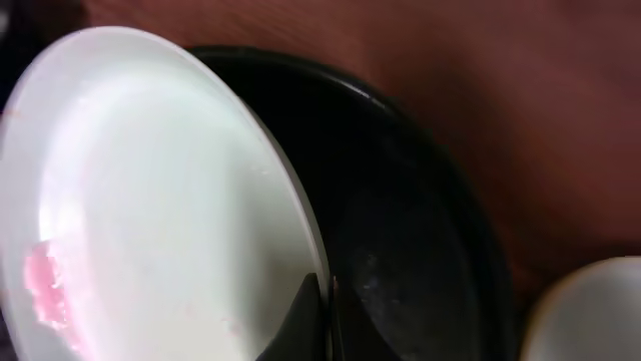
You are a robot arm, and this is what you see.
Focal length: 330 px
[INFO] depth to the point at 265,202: 111mm.
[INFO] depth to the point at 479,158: 235mm.
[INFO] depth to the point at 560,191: 236mm.
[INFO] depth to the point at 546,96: 248mm.
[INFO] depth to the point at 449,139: 236mm.
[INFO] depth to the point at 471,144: 236mm.
